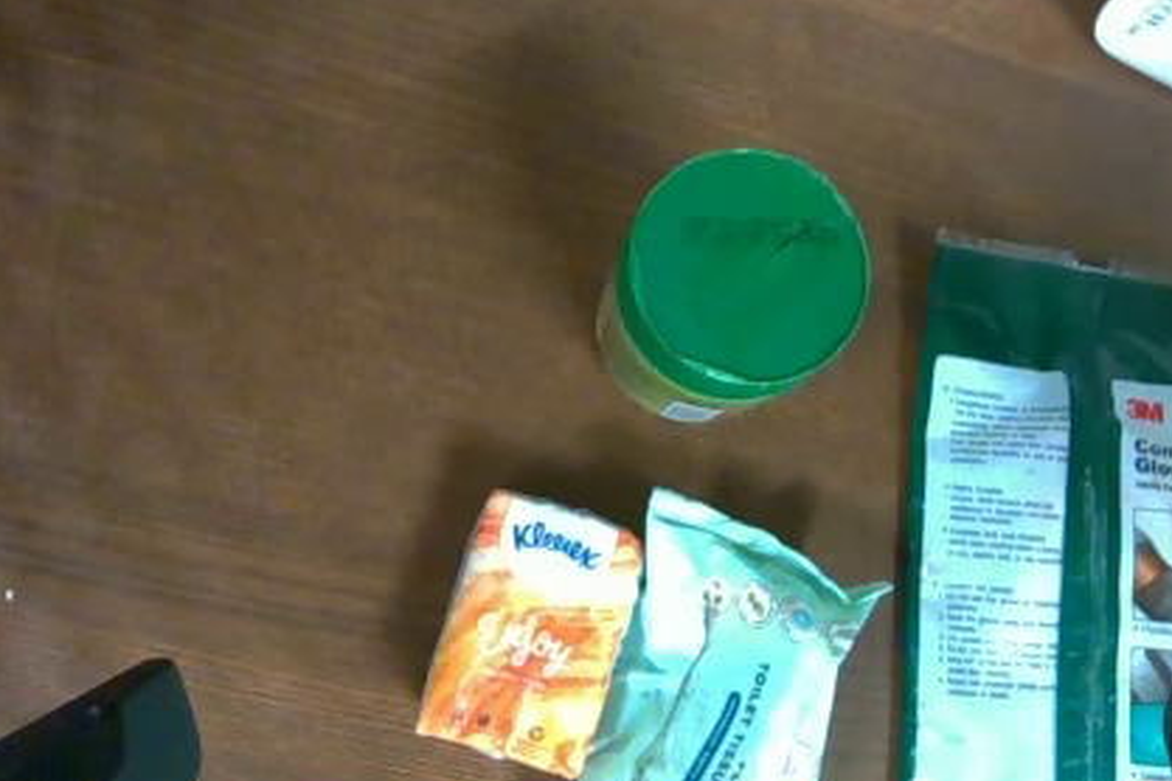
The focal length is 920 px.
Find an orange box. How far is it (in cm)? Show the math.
Position in the image: (549, 582)
Opposite edges: (494, 757), (571, 513)
Apparent span = sqrt((571 - 494)**2 + (757 - 513)**2) = 256 px
Physical span ~ 7.4 cm
Distance = focal length * physical span / apparent span = 920 * 7.4 / 256 = 26.6 cm
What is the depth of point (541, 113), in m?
0.331
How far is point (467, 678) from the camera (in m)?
0.268
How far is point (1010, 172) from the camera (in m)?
0.357
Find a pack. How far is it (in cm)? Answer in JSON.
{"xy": [1086, 411], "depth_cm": 33.4}
